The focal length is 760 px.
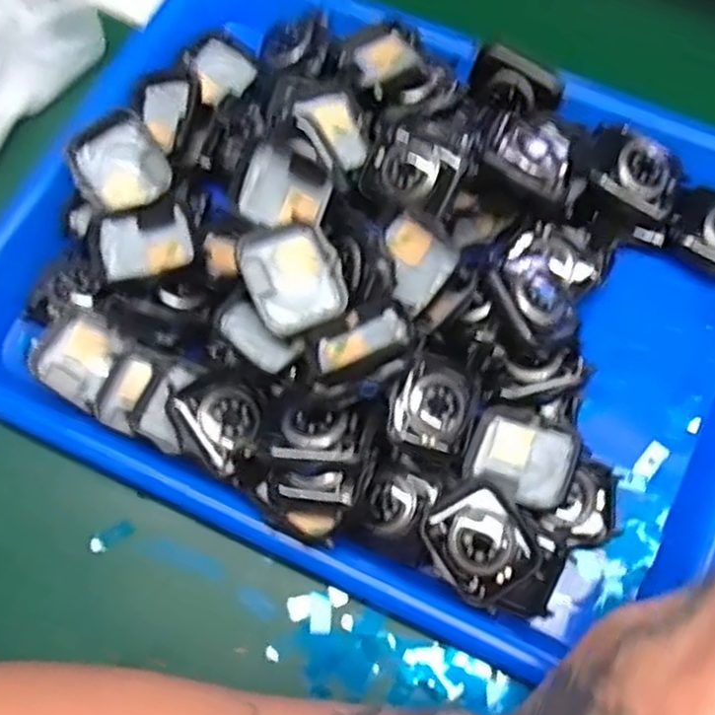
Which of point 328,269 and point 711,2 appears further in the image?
point 711,2

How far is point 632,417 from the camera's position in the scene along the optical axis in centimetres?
31.4

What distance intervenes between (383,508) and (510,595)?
2.35 inches

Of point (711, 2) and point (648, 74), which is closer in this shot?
point (711, 2)

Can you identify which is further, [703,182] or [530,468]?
[703,182]

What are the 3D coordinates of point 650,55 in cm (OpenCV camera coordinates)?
(73.8, -75.4, 193.5)

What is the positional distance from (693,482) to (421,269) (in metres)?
0.143

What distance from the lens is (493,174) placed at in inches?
12.93

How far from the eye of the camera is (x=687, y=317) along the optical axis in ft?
1.080

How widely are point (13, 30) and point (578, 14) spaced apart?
5.984 feet

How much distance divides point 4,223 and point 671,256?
295 mm

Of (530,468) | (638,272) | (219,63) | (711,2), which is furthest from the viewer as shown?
(711,2)

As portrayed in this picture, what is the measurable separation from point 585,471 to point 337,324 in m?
0.118

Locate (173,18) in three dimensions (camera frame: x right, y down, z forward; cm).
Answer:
(-8.8, -16.2, 39.2)

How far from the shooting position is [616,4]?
1.881 m

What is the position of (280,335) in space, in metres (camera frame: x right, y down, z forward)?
(-0.031, -0.008, 0.313)

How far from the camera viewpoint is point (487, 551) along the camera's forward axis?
0.275 meters

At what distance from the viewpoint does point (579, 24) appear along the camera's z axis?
193.7 cm

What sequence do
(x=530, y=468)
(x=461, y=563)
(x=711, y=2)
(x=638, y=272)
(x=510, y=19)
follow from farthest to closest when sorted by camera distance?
(x=510, y=19), (x=711, y=2), (x=638, y=272), (x=530, y=468), (x=461, y=563)

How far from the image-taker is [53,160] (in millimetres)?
365

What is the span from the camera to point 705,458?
303mm

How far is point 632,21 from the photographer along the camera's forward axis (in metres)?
1.897

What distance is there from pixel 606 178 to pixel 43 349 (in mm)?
252
